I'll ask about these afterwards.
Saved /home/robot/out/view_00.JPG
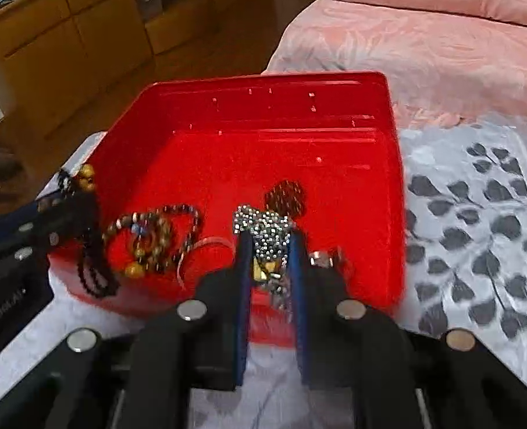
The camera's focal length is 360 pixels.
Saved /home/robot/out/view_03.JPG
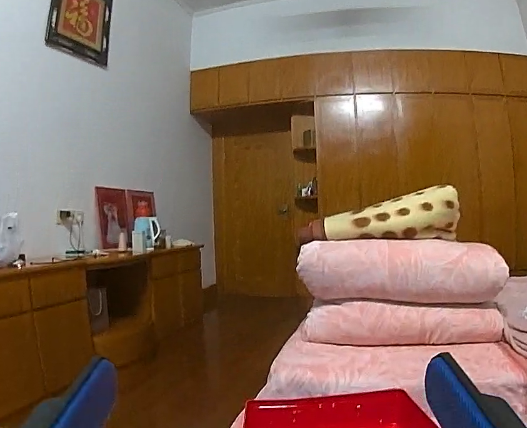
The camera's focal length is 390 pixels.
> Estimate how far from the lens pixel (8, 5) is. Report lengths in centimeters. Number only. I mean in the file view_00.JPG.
96.1
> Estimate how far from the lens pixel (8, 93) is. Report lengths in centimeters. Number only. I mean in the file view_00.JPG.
122.4
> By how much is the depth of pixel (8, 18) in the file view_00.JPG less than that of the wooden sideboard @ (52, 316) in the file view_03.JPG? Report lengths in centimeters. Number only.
54.7
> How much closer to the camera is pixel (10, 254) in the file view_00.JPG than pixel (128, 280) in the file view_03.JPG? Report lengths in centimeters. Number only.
224.8
